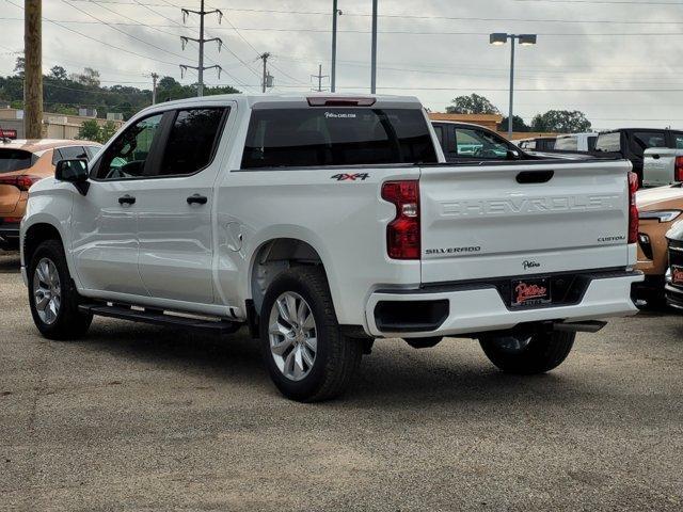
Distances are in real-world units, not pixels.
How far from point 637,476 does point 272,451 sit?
179cm

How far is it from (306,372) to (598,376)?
7.23ft

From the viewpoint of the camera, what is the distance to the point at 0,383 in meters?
7.54

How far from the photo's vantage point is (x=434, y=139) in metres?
8.36

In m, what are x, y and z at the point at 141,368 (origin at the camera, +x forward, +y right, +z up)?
(8.16, -1.44, -0.81)

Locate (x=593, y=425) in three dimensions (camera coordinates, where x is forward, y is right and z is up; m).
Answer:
(6.32, 1.41, -0.94)

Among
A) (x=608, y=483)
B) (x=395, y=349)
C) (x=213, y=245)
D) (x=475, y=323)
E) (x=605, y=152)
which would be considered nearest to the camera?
(x=608, y=483)

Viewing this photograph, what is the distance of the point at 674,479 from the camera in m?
5.23

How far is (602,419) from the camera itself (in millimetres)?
6449

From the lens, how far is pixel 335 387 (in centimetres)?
670

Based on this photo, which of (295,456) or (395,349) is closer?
(295,456)

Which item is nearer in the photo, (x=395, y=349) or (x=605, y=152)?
(x=395, y=349)

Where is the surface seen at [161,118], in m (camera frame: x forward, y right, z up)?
(8.35, -1.32, 1.01)

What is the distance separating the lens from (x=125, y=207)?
843cm

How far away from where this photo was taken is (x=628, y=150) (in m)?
23.0

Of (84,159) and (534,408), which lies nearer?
(534,408)

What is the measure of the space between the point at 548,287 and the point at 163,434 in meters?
2.41

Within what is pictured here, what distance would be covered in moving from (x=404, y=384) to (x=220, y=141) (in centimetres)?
206

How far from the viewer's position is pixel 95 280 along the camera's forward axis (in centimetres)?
884

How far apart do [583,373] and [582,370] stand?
0.40 ft

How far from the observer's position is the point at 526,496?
4953 millimetres

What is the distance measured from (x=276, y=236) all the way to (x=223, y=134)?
1088 mm

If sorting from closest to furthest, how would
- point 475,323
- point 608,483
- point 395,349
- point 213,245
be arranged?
point 608,483, point 475,323, point 213,245, point 395,349
